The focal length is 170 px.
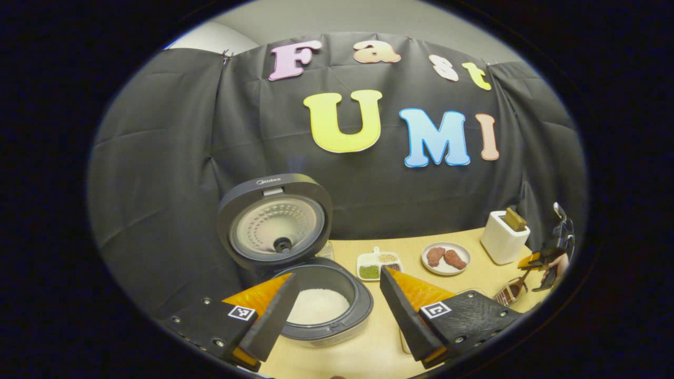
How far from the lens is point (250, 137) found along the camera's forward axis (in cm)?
76.8

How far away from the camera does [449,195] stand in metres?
0.74

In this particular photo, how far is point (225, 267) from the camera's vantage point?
734 mm

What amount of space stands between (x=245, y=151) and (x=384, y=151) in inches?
28.29

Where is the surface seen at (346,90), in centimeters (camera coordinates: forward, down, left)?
(66.8, -56.8, -4.0)

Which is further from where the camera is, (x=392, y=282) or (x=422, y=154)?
(x=422, y=154)

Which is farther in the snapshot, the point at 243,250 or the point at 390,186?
the point at 390,186

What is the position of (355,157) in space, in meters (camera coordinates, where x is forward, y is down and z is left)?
(0.746, -0.188, -0.079)

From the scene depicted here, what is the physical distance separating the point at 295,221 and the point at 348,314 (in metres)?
0.26

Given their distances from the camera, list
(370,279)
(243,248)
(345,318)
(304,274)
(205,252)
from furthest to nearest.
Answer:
(205,252)
(370,279)
(304,274)
(243,248)
(345,318)

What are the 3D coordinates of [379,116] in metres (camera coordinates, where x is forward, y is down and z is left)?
(0.688, -0.410, -0.190)

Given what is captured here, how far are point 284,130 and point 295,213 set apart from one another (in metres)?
0.59

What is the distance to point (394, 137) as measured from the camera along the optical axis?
705 millimetres

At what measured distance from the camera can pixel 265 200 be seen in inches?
11.15

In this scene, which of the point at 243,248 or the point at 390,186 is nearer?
the point at 243,248

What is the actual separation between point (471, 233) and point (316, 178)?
908mm

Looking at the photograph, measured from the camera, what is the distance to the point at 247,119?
0.74 m

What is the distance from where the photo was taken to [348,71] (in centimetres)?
63.6

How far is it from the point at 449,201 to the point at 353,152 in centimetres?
58.4

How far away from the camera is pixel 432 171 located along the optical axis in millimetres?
722

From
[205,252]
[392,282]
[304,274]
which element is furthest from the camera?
[205,252]

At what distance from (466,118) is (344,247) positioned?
3.347 feet

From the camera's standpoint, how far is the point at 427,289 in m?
0.09
